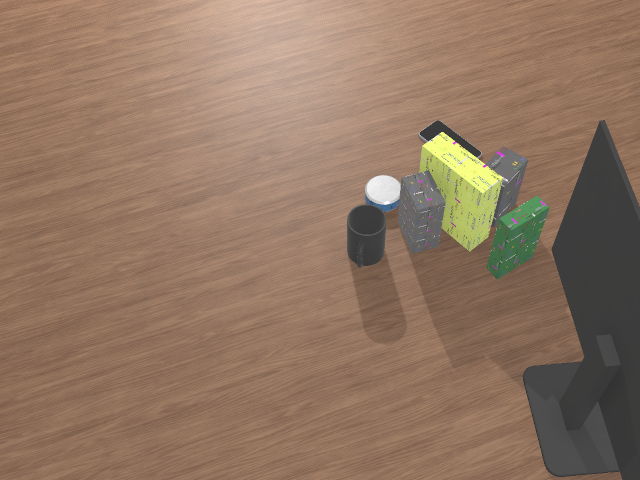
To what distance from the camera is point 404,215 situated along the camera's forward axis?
5.554 feet

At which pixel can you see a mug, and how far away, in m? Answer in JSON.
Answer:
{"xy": [363, 244], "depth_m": 1.618}

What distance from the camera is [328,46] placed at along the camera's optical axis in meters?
2.110

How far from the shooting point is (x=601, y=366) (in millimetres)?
1262

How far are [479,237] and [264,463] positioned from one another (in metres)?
0.660

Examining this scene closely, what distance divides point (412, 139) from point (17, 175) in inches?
37.54

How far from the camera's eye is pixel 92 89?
204.0 cm

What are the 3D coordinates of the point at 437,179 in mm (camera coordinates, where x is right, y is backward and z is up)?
(247, -1651, 127)

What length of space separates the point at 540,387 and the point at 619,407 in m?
0.253

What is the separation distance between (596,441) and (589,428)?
0.026 metres

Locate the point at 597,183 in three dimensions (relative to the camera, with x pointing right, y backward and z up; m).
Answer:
(0.454, -1.283, 0.092)

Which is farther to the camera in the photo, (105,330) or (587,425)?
(105,330)

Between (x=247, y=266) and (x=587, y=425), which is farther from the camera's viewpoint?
(x=247, y=266)

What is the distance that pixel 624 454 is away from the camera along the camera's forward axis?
1.267 metres

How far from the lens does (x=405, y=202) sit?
165.8cm

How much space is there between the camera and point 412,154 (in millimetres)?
1881

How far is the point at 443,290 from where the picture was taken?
5.447 feet

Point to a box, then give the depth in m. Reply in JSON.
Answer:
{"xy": [420, 211], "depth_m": 1.594}

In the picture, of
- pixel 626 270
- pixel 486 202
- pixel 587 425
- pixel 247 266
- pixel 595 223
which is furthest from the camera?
pixel 247 266
